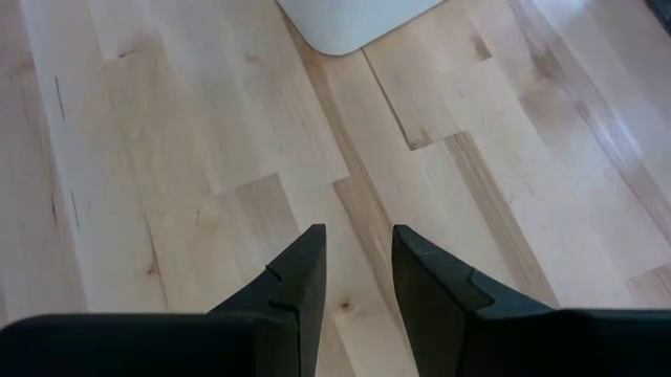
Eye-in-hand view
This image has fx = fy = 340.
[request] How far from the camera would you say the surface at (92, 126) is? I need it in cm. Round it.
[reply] The surface at (92, 126) sits about 23 centimeters away.
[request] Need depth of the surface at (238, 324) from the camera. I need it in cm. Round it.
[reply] 4 centimeters or so.
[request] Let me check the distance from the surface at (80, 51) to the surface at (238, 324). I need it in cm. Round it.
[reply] Straight line: 29 centimeters.
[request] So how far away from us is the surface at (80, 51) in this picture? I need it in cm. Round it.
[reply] Looks like 24 centimeters.
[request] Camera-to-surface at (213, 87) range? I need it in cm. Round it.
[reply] The depth is 24 centimeters.
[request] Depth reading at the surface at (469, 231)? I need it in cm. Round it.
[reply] 22 centimeters from the camera.
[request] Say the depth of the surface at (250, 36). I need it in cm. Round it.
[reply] Maybe 25 centimeters.
